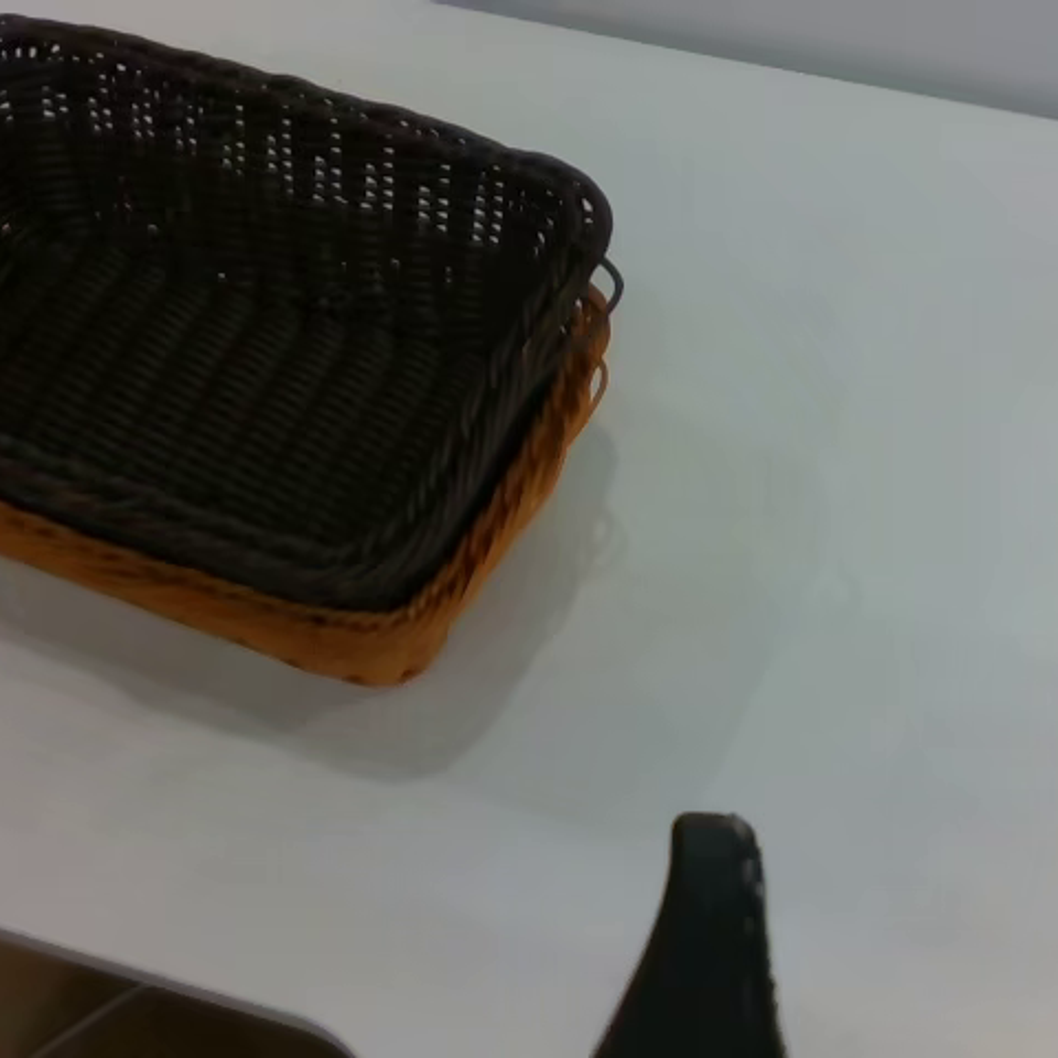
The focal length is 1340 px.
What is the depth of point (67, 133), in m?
0.622
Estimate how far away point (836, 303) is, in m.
0.657
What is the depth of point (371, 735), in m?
0.530
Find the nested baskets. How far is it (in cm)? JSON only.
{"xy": [217, 333], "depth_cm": 63.0}
